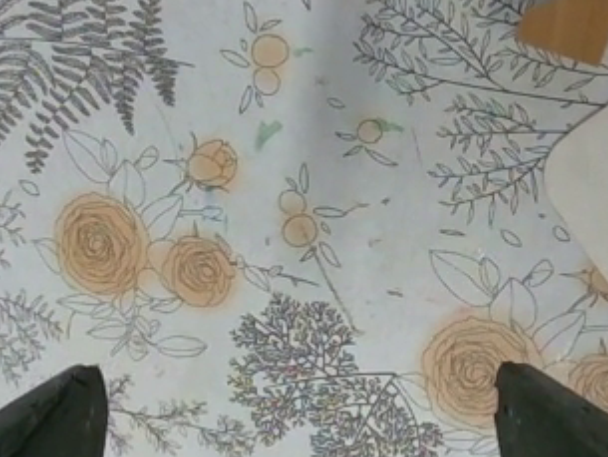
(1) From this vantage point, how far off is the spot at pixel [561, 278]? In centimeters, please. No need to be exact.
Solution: It's about 27 cm away.
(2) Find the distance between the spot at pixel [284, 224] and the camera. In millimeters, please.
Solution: Looks like 301 mm.
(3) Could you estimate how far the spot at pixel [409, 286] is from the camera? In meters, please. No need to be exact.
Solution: Depth: 0.29 m.
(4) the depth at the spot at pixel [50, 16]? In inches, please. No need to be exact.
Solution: Close to 12 in.
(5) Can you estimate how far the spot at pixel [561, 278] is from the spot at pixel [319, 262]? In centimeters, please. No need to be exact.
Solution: ~8 cm
